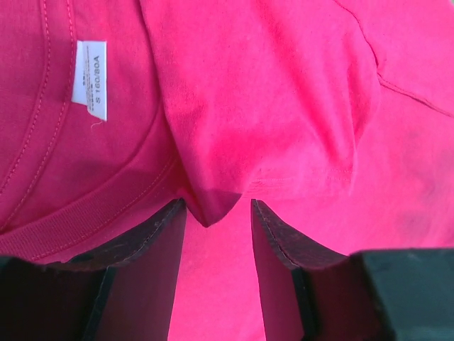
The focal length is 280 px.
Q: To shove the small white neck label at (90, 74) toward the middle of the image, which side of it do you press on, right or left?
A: Left
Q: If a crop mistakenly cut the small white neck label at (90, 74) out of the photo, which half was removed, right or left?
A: Left
